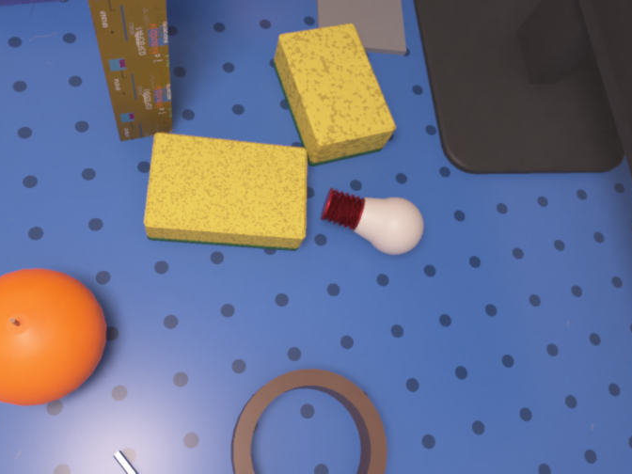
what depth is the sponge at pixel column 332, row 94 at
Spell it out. forty-three centimetres
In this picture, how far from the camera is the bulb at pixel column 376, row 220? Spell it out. forty-one centimetres
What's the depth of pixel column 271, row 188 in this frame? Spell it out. forty centimetres
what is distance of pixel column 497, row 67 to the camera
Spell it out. fifty-one centimetres
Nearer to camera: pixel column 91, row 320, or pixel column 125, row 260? pixel column 91, row 320
